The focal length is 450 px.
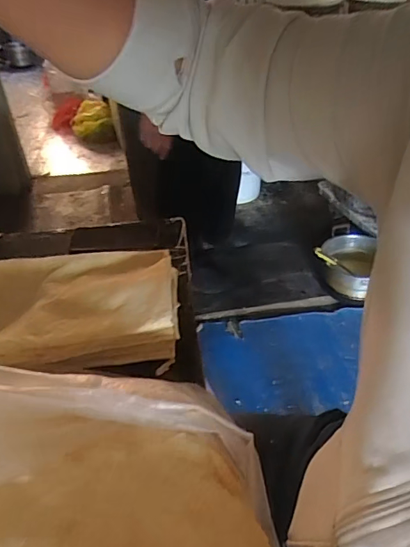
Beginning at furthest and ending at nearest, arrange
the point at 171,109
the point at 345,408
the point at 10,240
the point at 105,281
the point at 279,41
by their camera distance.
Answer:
1. the point at 345,408
2. the point at 10,240
3. the point at 105,281
4. the point at 171,109
5. the point at 279,41

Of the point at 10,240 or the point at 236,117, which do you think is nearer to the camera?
the point at 236,117

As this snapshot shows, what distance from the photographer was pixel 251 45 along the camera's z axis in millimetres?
286

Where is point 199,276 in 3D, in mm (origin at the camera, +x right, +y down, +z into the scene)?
(-24, 15, 1928)

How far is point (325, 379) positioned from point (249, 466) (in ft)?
3.770

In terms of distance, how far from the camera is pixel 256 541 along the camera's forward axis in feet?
1.313

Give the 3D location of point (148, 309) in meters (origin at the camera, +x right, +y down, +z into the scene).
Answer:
(-0.074, 0.048, 0.592)

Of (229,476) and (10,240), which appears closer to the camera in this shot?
(229,476)

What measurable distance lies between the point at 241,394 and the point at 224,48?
1.335 metres

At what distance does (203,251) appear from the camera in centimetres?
212.2

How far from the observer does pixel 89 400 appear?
1.466 ft

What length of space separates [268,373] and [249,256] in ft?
2.247

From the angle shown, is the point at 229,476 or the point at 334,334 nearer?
the point at 229,476

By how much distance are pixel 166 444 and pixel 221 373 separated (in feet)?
3.752

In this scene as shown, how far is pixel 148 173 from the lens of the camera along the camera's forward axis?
6.491 feet

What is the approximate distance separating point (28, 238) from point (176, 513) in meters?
0.654

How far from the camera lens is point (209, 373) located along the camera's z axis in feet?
5.189

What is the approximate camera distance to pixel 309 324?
1744mm

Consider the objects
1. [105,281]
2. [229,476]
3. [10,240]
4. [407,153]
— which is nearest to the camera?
[407,153]

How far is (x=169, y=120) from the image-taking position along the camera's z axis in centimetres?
35.5

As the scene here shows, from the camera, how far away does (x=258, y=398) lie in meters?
1.492

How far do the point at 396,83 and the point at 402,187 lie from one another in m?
0.056

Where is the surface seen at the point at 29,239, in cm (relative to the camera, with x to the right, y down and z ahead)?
(-34.6, -6.6, 89.6)
